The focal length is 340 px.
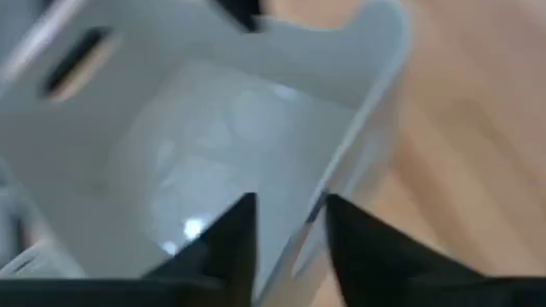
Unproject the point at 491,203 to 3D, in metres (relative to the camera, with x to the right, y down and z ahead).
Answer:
(0.152, 0.035, 0.238)

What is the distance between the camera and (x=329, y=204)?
10.3 cm

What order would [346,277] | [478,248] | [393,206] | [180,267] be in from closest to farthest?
[180,267]
[346,277]
[478,248]
[393,206]

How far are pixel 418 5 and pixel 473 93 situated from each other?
90mm

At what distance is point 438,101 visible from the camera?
267 mm

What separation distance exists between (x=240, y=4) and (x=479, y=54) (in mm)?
197

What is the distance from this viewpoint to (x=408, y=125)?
274mm

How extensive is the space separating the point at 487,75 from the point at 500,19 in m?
0.045

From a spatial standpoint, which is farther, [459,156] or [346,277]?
[459,156]

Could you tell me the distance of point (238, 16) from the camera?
16.8cm

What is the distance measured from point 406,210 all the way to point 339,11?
7.60 inches

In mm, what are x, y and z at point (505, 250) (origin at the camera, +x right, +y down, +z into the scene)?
(156, 65, 229)

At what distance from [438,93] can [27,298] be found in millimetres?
287

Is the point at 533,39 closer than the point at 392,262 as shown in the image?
No

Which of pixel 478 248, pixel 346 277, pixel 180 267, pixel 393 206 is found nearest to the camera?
pixel 180 267

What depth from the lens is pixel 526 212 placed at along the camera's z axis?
0.749ft

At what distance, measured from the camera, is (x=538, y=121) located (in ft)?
0.770

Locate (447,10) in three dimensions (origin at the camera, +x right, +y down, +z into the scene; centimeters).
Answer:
(14.1, -11.5, 27.6)

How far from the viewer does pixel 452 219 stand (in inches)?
9.74

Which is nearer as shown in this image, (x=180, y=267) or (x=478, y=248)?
(x=180, y=267)

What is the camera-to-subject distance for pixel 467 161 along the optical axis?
25.0 cm

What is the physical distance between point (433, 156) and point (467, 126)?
32 millimetres

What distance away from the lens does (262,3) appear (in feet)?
0.562
